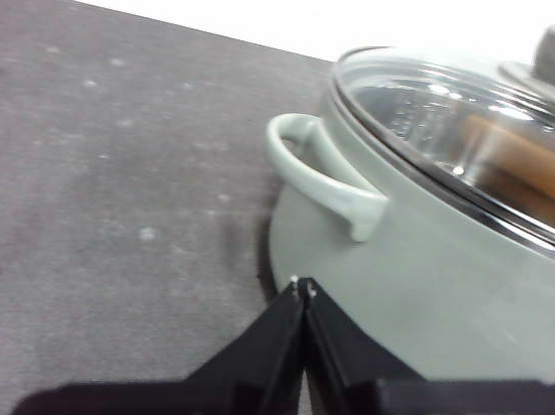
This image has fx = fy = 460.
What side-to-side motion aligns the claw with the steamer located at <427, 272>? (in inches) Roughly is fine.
right: 2 inches
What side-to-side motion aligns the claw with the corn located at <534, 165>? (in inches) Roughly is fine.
right: 6 inches
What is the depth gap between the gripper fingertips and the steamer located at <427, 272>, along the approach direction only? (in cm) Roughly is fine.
5 centimeters
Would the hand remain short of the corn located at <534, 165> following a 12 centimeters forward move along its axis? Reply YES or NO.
YES
